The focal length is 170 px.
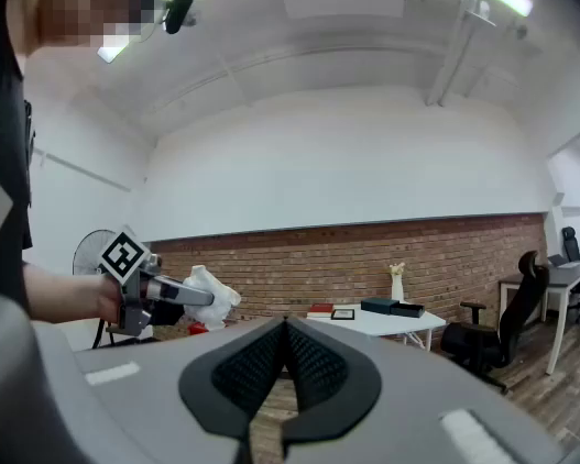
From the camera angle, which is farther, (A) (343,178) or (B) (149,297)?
(A) (343,178)

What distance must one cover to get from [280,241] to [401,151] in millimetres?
1435

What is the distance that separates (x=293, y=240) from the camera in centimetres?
152.9

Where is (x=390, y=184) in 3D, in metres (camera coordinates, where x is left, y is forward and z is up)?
(-0.858, 1.282, 0.415)

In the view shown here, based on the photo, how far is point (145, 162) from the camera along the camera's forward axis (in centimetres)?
208.8

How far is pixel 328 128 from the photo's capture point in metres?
1.503

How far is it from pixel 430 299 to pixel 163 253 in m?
3.048

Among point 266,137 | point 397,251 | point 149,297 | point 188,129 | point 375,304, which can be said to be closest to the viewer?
point 149,297

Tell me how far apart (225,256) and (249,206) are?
599mm

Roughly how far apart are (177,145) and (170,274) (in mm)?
1825

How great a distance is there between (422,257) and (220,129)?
2629 mm

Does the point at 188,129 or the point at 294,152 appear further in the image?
the point at 188,129

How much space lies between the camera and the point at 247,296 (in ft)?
4.992

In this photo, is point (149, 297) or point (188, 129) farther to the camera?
point (188, 129)

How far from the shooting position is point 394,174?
1.287 meters

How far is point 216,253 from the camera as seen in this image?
1.688 m

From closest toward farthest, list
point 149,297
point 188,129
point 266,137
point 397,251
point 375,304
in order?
point 149,297
point 375,304
point 397,251
point 266,137
point 188,129

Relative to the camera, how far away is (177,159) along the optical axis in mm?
1927

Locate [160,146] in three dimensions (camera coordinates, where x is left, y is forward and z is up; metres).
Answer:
(2.111, 2.132, 1.417)

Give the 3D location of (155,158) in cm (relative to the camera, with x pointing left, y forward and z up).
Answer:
(212.8, 209.3, 118.7)

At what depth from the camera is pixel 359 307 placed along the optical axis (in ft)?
3.906

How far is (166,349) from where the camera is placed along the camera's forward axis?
0.173 ft

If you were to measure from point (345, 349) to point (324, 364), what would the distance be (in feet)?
0.045
